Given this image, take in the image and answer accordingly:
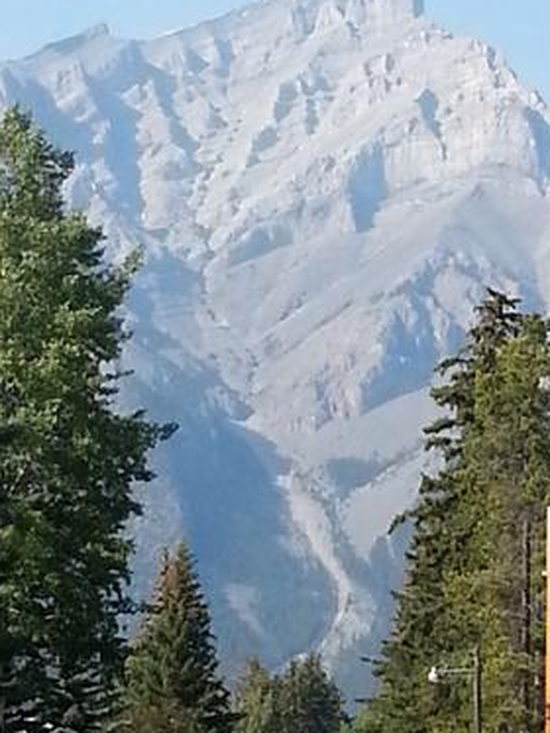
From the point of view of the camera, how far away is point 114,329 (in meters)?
56.0

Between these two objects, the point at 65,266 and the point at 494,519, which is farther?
the point at 494,519

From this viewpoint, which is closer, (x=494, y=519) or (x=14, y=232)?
(x=14, y=232)

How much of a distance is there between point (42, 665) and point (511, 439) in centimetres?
2338

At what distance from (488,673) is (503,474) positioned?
7183mm

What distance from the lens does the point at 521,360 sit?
7400 centimetres

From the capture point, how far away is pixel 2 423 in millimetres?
49216

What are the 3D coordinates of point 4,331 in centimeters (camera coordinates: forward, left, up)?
(5370, 598, 78)

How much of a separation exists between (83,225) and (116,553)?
25.4 feet

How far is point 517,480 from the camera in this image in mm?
74719

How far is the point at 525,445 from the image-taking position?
245 feet

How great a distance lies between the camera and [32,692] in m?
54.3

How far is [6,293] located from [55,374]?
226cm

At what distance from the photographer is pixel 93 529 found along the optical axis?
53.6m

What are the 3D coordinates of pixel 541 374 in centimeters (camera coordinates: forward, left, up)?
(7387, -811, -24)

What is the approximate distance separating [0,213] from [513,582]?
26.1 meters

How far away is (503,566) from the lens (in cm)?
7501

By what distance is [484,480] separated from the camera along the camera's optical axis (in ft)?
253

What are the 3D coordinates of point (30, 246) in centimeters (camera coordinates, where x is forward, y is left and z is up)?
(5471, 552, 270)

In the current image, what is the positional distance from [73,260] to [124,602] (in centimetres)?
865
